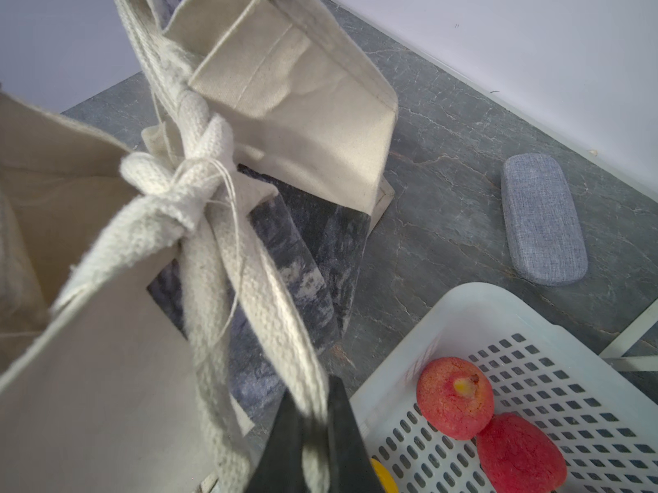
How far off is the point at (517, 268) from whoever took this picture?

approximately 315 mm

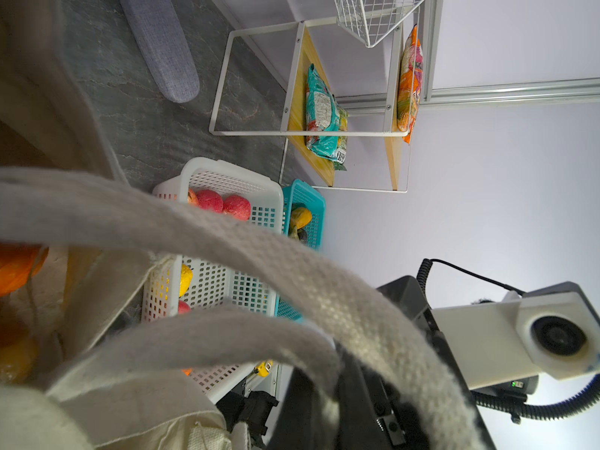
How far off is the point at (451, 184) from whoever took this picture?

approximately 686 mm

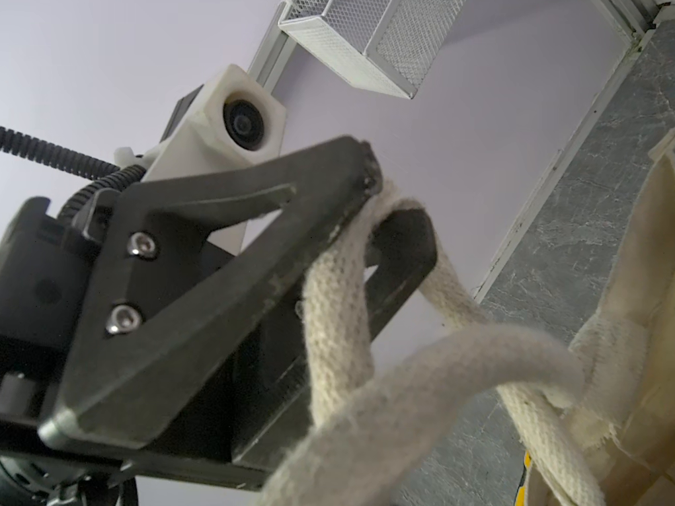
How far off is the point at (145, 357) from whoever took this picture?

approximately 94 mm

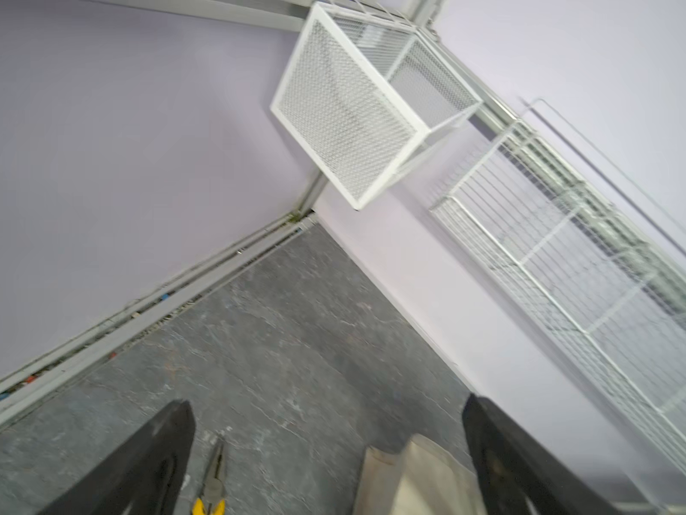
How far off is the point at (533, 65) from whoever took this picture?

approximately 420 mm

